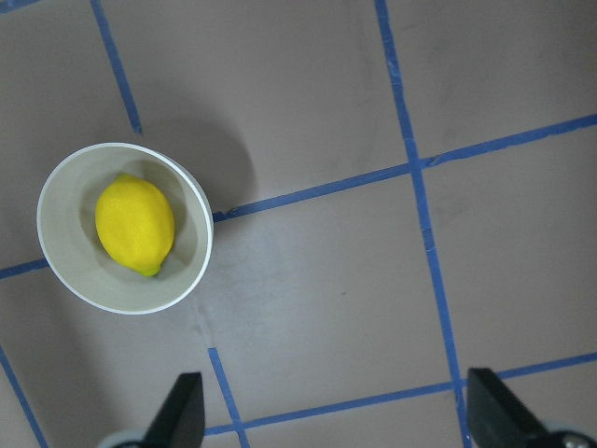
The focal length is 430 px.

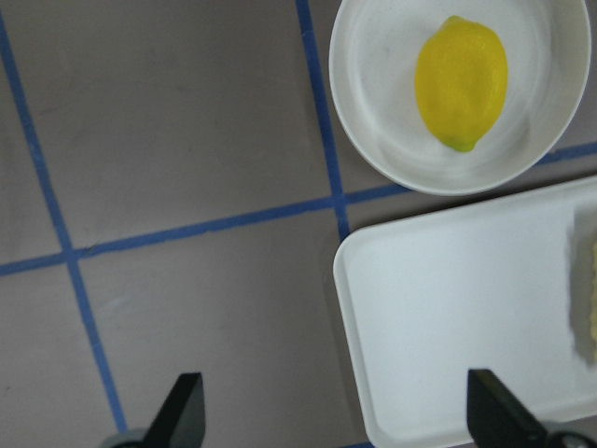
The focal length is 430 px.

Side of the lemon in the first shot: left.
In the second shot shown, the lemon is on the right.
